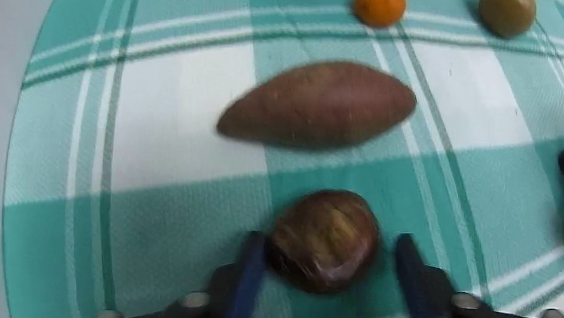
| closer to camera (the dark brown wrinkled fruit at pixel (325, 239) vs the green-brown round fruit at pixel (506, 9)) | the dark brown wrinkled fruit |
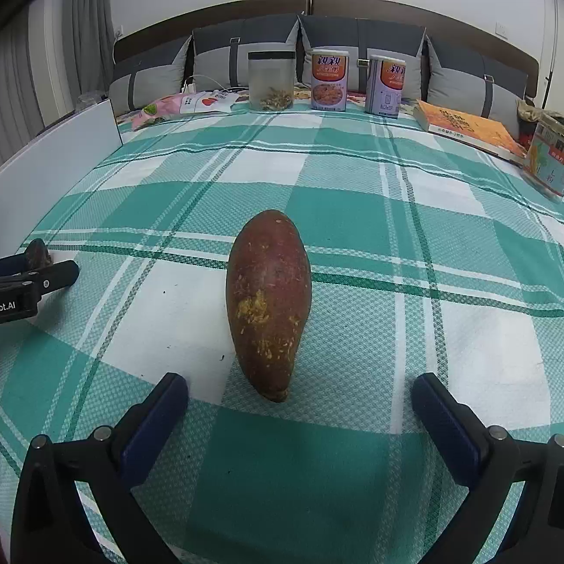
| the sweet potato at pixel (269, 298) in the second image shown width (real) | 0.04 metres |
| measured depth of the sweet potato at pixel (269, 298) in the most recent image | 0.10 metres |
